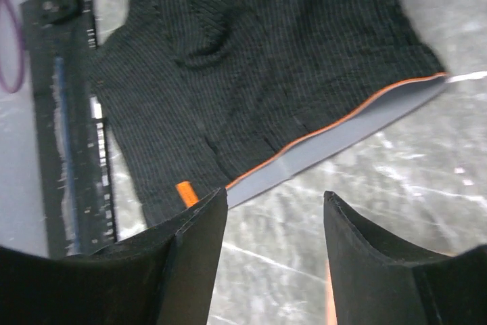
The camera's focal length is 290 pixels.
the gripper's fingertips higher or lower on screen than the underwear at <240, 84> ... lower
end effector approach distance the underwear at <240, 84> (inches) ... 5.9
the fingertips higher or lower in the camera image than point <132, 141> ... lower
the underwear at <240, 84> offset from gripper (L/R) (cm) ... 3.6 to the left
